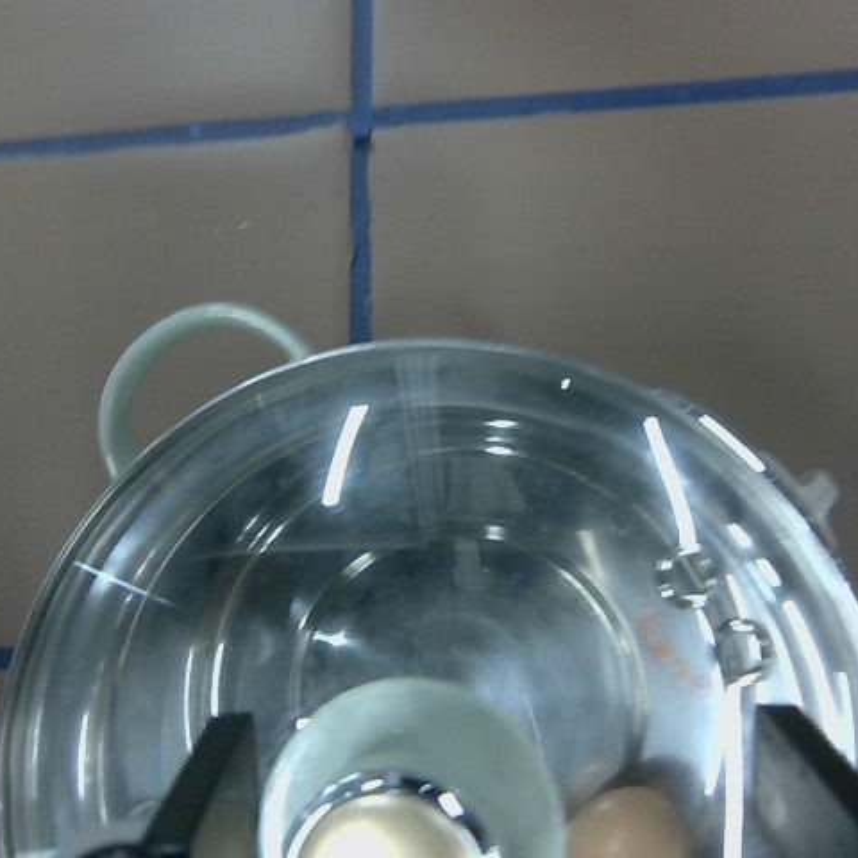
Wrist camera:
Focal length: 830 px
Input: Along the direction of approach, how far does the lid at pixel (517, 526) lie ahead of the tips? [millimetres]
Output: 139 millimetres
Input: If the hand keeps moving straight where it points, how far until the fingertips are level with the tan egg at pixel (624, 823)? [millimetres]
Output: 121 millimetres
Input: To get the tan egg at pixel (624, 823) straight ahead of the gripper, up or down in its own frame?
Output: down
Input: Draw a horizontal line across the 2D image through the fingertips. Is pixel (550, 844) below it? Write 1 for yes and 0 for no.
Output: 1
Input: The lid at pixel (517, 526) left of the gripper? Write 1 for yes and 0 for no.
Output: 0
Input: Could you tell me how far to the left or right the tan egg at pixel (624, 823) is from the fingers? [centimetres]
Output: right by 5.4 centimetres
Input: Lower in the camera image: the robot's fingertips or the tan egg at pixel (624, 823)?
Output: the tan egg at pixel (624, 823)
